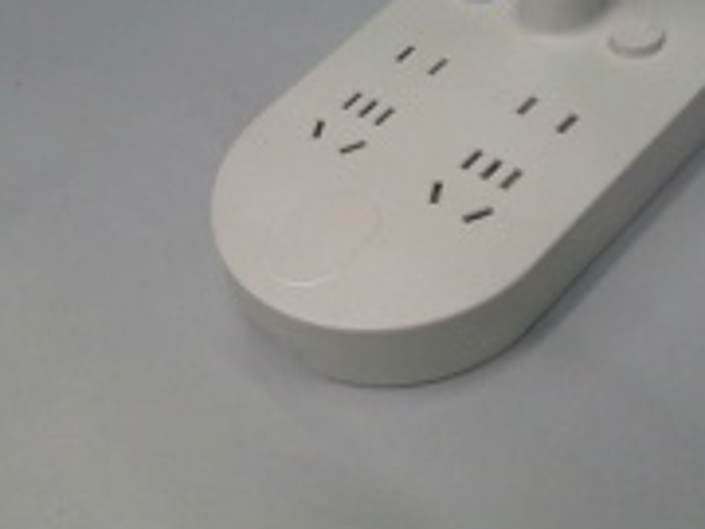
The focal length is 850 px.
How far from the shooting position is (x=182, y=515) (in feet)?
0.73

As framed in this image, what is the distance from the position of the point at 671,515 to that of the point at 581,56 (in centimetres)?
12.6

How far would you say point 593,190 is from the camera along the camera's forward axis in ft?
0.74

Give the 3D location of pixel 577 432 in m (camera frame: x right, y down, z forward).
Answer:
(0.055, 0.042, 0.222)

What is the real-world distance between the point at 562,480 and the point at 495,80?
11.3 cm

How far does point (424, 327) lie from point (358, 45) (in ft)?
0.35

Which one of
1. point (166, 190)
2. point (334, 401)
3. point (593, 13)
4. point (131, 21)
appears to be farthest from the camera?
point (131, 21)

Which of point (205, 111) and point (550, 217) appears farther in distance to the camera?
point (205, 111)

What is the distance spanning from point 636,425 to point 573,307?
0.121 feet

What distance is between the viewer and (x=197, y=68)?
1.081ft

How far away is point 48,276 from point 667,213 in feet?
0.63

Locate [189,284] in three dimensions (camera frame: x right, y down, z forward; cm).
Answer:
(-5.2, 0.6, 26.8)

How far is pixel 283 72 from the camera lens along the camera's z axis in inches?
12.54

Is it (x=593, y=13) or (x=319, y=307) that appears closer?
(x=319, y=307)

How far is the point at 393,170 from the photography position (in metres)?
0.24

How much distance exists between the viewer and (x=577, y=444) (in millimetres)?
220

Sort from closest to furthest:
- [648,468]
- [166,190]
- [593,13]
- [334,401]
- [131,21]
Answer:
[648,468] < [334,401] < [593,13] < [166,190] < [131,21]

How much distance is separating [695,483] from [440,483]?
0.06 m

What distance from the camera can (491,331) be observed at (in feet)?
0.73

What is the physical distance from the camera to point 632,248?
0.25 metres

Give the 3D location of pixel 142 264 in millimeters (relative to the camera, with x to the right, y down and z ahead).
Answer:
(-70, 0, 275)

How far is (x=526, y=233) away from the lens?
222 mm

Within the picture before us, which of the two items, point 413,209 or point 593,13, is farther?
point 593,13
